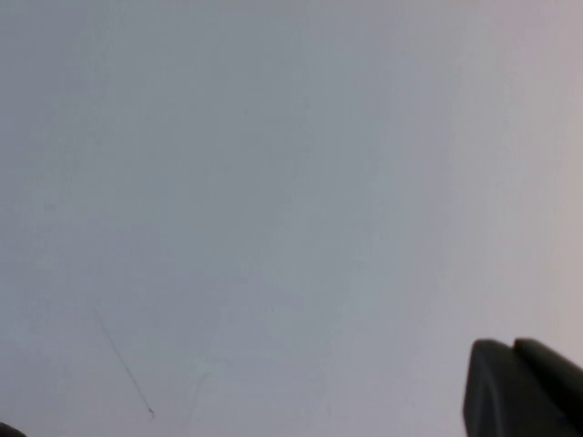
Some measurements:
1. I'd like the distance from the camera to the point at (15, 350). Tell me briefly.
536 millimeters or so.
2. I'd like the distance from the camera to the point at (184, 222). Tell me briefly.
527 millimeters or so.
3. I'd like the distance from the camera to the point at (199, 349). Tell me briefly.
548 millimeters or so.
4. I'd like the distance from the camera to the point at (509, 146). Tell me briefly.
533 millimeters or so.
